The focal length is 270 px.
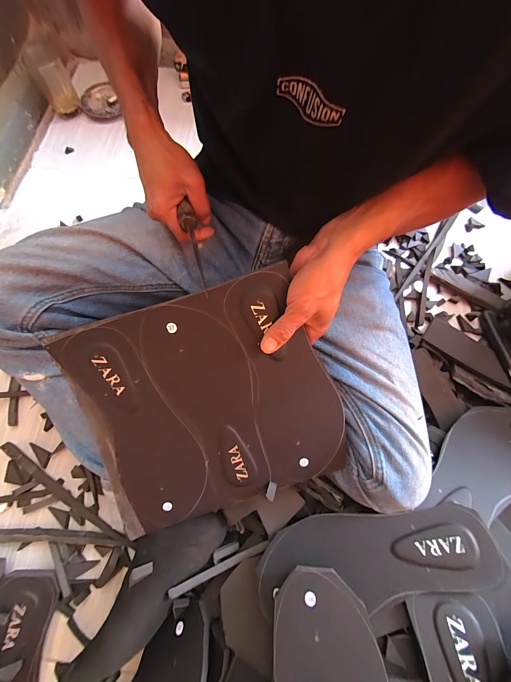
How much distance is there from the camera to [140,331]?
26.6 cm

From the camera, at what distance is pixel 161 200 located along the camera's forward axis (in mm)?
291

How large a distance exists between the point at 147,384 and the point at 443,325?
0.498 metres

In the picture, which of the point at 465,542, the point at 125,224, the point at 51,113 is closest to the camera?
the point at 465,542

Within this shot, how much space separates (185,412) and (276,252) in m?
0.230

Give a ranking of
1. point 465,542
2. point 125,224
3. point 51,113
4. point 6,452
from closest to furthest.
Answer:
point 465,542 < point 125,224 < point 6,452 < point 51,113

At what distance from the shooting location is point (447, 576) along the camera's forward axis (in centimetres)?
26.9

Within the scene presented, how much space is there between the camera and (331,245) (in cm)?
25.0

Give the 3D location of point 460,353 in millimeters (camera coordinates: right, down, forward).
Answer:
(349, 22, 453)

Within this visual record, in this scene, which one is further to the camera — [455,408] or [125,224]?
[455,408]

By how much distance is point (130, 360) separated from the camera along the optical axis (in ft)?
0.900

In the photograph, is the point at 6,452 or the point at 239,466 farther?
the point at 6,452

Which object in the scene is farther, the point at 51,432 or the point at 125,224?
the point at 51,432

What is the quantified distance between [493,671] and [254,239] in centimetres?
49.4

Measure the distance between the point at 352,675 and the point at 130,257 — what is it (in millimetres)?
498

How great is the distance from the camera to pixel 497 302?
0.485 meters

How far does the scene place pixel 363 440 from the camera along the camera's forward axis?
30.7cm

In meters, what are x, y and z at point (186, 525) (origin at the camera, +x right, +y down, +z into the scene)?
(-0.089, 0.240, 0.345)

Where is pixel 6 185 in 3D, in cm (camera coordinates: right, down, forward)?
(-52.0, -32.5, 55.4)

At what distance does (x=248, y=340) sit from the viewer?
0.281m

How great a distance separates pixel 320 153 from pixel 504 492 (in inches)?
17.84

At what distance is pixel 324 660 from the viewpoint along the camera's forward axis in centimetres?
25.1

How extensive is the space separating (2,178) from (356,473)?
84.0 centimetres
